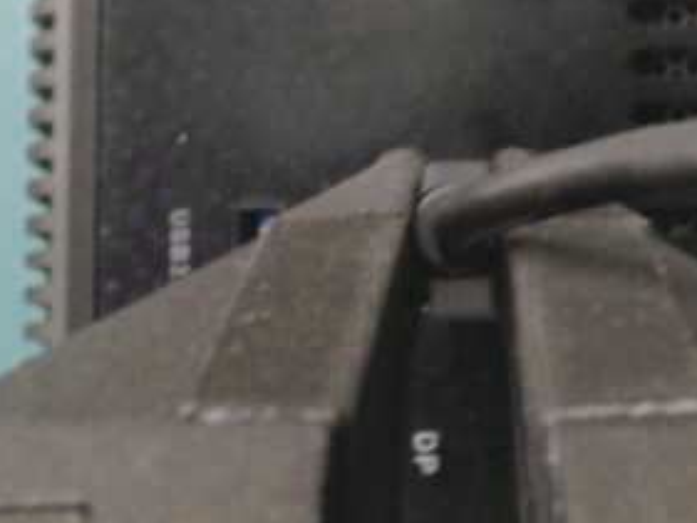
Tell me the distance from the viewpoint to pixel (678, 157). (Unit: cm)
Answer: around 12.0 centimetres
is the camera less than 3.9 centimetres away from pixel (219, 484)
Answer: no
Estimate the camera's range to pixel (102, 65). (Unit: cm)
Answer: around 18.4 centimetres
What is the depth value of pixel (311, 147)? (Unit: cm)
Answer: around 18.4 centimetres
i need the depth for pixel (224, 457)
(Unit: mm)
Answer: around 89 millimetres
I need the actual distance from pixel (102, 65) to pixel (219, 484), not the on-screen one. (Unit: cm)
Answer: around 10.5 centimetres
